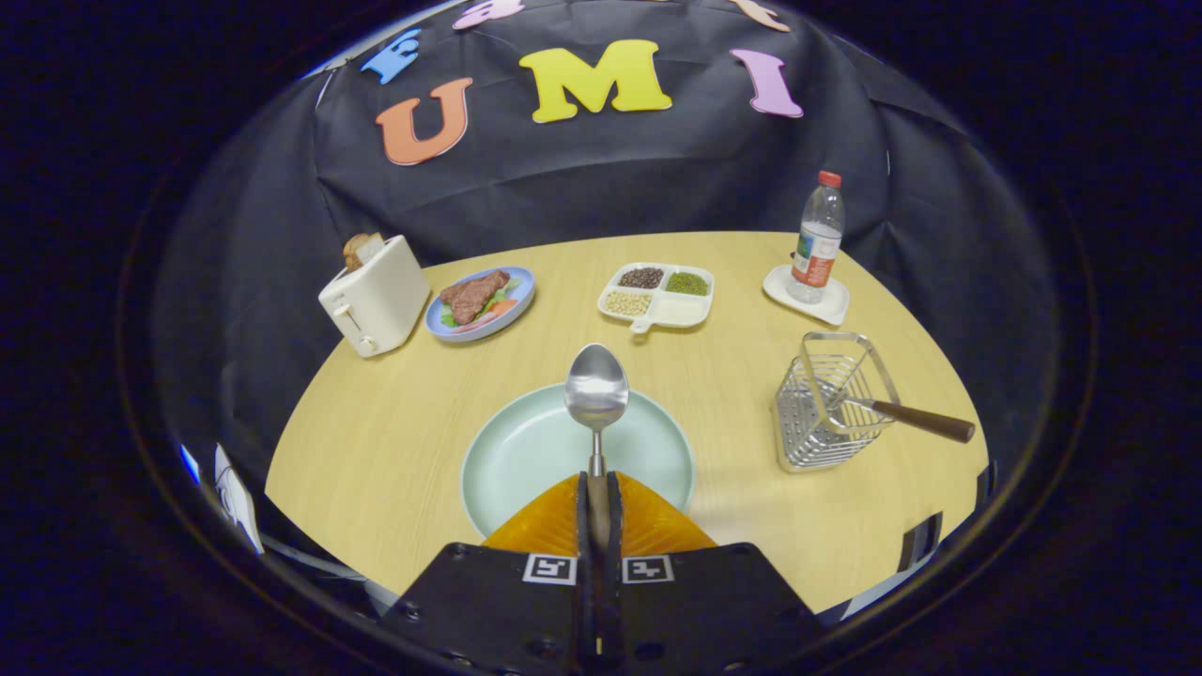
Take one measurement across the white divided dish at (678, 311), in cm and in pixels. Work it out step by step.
Physical span ≈ 16.5 cm
Opposite edges: (598, 298), (713, 298)
Span in pixels = 713 − 598 = 115 px
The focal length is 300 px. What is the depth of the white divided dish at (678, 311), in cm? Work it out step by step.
Depth = focal length × physical span / span in pixels = 300 × 16.5 / 115 = 43.0 cm
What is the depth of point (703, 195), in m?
0.691
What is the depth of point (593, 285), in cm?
49.1
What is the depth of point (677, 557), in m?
0.062
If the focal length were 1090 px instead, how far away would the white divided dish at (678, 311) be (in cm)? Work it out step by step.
Depth = focal length × physical span / span in pixels = 1090 × 16.5 / 115 = 156.4 cm
